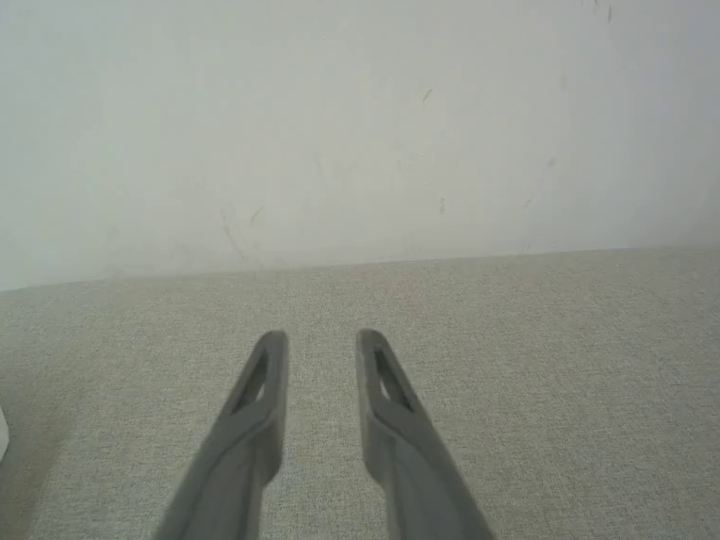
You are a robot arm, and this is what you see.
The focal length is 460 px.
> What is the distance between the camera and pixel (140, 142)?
50.1cm
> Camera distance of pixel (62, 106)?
47.1cm
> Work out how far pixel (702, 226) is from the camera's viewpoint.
62.7cm
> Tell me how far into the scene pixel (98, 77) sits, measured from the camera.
46.1cm
